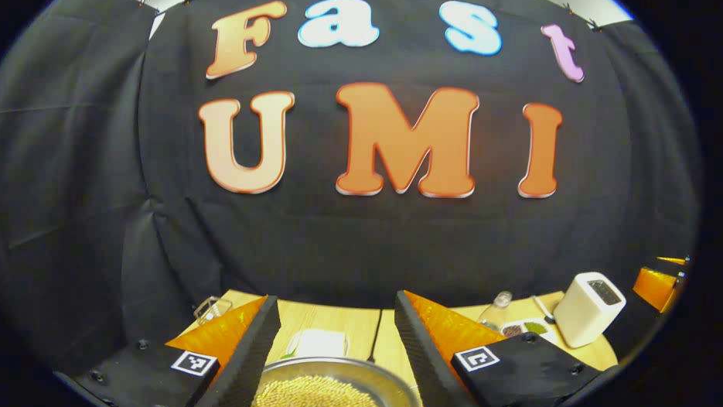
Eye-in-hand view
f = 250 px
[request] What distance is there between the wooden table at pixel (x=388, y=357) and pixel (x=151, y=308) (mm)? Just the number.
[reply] 747
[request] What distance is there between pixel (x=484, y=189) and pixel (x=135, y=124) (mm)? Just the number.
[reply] 1053
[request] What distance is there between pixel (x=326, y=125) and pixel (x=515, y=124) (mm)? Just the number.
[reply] 480
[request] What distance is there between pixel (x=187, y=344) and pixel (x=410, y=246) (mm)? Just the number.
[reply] 602
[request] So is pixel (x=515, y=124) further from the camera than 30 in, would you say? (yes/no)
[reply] No
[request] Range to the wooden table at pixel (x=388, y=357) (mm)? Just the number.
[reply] 445
